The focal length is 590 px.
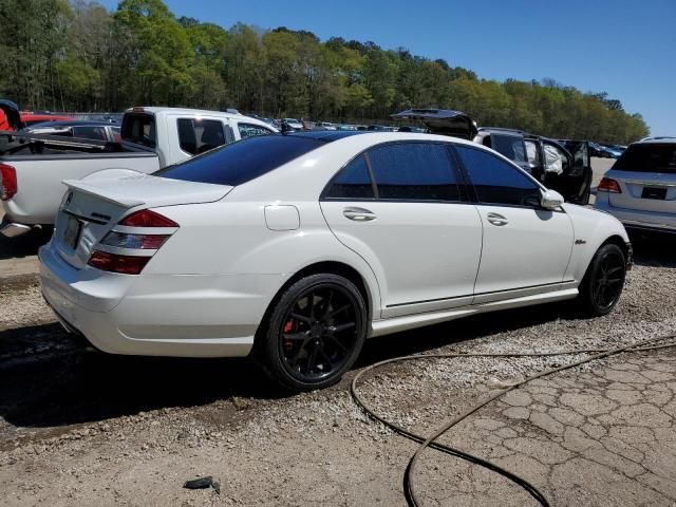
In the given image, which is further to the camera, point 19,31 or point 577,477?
point 19,31

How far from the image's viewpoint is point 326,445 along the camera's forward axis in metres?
3.04

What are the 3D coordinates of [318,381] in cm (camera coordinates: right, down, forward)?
(-12, 77, 355)

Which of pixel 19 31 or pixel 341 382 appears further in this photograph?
pixel 19 31

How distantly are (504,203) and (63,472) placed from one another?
3429 mm

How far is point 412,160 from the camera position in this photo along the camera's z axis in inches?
160

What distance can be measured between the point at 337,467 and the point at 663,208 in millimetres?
6841

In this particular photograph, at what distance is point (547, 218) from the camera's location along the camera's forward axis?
189 inches

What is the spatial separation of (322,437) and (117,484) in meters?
1.02

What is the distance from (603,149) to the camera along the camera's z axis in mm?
61312

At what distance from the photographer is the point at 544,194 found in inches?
189

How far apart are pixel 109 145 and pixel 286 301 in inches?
223

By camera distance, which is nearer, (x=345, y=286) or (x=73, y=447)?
(x=73, y=447)

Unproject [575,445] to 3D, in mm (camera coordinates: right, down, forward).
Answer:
(1260, 1019, 3129)

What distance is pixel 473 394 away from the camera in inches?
146

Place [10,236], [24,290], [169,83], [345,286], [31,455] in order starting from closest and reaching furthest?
[31,455] < [345,286] < [24,290] < [10,236] < [169,83]

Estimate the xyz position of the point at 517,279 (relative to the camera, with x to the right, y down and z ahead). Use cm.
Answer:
(140, 20, 462)

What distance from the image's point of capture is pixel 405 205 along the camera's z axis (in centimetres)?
385

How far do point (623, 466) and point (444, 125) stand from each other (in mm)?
8137

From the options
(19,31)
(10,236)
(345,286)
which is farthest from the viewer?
(19,31)

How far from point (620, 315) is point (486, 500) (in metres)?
3.73

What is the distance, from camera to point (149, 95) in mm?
71062

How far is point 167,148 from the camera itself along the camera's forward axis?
7.80 m
